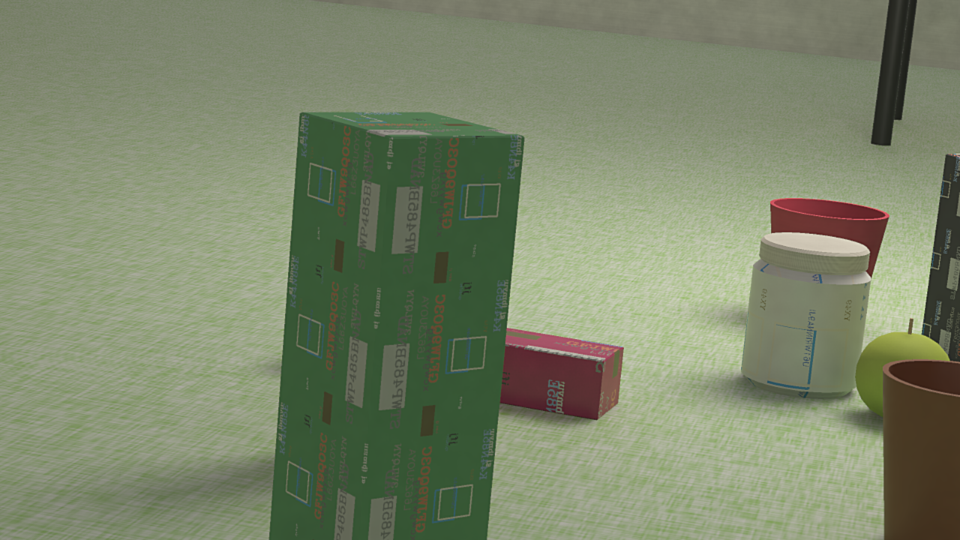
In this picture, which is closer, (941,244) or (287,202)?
(941,244)

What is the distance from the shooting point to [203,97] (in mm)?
2651

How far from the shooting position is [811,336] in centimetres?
131.4

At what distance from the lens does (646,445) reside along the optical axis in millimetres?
1180

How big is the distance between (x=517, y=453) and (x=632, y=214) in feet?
2.951

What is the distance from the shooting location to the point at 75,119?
233.0 centimetres

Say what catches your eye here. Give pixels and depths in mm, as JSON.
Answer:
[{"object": "jar", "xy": [806, 315], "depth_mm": 1312}]

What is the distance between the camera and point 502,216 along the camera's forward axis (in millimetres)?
862

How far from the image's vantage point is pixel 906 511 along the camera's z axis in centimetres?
101.7

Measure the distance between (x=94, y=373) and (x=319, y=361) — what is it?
39.7 cm

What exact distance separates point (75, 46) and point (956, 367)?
7.571 feet

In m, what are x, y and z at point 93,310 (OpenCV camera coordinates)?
(-0.268, 0.028, 1.394)

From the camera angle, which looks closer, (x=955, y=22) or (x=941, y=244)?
(x=941, y=244)

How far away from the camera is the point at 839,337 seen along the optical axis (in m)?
1.318

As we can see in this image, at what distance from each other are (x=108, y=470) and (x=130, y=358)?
0.782 feet

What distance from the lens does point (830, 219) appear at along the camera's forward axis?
1500mm

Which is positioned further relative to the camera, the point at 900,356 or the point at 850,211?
the point at 850,211

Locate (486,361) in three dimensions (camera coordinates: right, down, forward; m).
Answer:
(0.003, 0.040, 0.874)
